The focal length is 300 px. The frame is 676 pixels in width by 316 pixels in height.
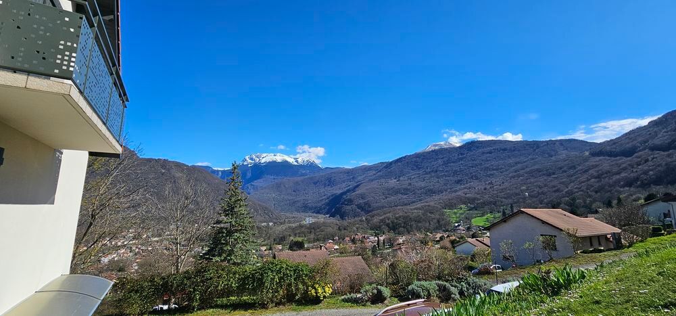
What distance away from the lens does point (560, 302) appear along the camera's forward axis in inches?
212

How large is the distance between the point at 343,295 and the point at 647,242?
19.9 metres

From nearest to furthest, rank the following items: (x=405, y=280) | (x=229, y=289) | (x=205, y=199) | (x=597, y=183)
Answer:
(x=229, y=289) < (x=405, y=280) < (x=205, y=199) < (x=597, y=183)

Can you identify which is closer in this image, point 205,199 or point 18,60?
point 18,60

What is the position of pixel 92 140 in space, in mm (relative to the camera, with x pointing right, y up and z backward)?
(-3462, 248, -4203)

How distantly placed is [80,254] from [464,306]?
596 inches

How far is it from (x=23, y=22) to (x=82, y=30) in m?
0.43

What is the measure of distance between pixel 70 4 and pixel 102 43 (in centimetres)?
185

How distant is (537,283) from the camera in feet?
22.2

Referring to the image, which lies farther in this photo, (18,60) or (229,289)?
(229,289)

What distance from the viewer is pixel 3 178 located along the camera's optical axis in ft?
10.4

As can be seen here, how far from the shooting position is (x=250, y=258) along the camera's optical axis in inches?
870

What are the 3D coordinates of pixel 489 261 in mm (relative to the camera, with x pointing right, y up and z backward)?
(14879, -10140, -29250)

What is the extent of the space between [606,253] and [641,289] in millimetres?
19729

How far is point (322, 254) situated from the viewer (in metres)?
29.2

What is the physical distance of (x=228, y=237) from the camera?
71.8 feet

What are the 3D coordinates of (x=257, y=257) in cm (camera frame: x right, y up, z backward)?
(-651, -800, -2403)

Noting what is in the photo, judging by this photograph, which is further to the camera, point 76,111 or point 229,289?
point 229,289

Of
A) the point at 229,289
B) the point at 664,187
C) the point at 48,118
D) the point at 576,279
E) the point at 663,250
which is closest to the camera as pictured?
the point at 48,118

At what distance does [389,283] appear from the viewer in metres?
16.4

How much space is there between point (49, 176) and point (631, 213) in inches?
1676

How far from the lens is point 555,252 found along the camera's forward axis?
2402 cm

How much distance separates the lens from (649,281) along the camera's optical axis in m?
5.57
